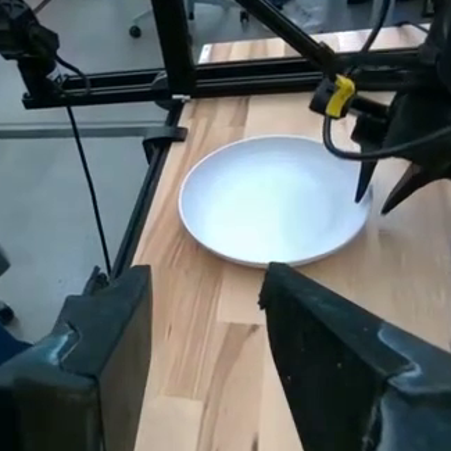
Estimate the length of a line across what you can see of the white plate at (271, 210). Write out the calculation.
Physical span ≈ 19.0 cm
Edges: (179, 201), (371, 201)
Apparent span = 371 - 179 = 192 px
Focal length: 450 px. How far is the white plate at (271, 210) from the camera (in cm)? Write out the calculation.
Distance from the camera = focal length × physical span / apparent span = 450 × 19.0 / 192 = 44.5 cm
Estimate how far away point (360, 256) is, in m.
0.418
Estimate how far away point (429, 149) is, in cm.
33.5
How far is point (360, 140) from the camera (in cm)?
39.3
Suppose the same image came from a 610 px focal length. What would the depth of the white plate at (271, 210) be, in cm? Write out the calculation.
Distance from the camera = focal length × physical span / apparent span = 610 × 19.0 / 192 = 60.4 cm
